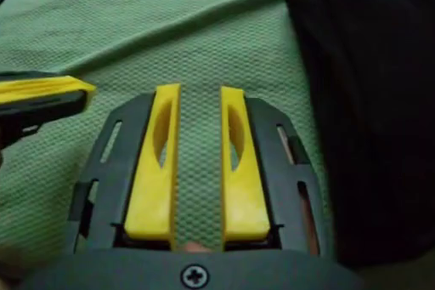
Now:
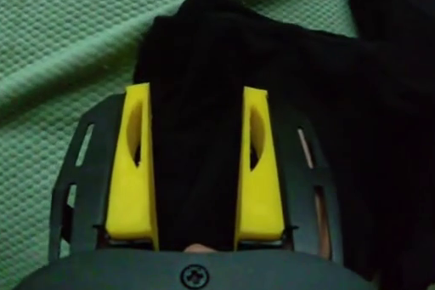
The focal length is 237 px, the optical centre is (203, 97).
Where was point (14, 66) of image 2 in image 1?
[73, 59]
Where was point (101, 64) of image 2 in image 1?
[116, 56]
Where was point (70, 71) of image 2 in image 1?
[100, 59]
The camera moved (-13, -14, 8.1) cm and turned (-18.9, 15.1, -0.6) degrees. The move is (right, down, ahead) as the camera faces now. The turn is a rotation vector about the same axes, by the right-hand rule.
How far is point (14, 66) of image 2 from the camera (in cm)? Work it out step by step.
In image 1: (73, 59)
Lens distortion: too large to triangulate
Depth by eye ~ 16.7 cm
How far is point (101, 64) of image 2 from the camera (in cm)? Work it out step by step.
In image 1: (116, 56)
Lens distortion: too large to triangulate
Depth by eye ~ 18.1 cm
